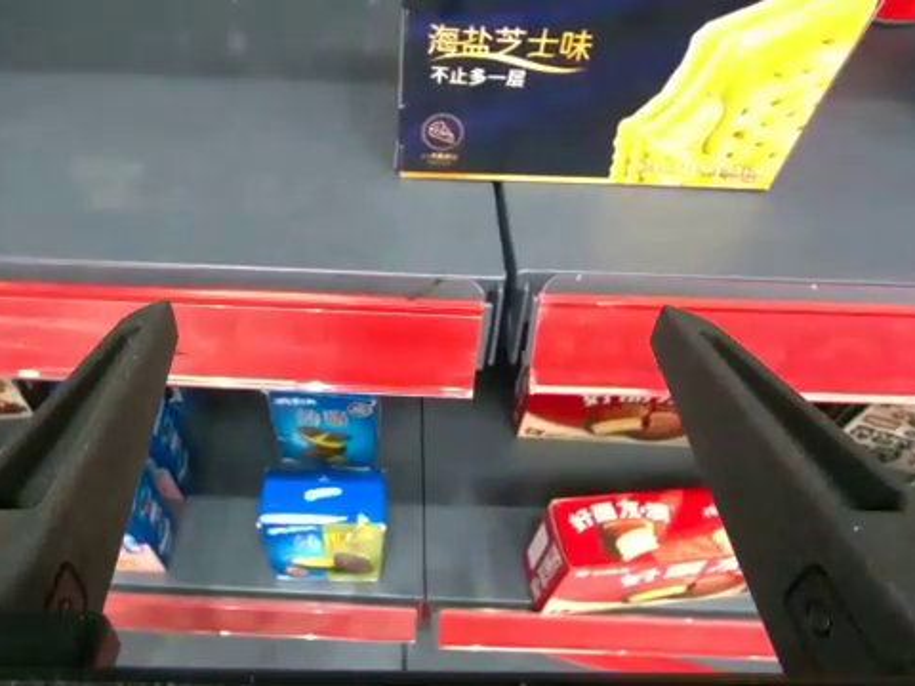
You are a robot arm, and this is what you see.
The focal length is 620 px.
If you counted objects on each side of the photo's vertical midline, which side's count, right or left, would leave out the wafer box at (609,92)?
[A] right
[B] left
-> [B]
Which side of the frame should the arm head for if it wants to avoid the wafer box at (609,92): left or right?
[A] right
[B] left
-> [B]
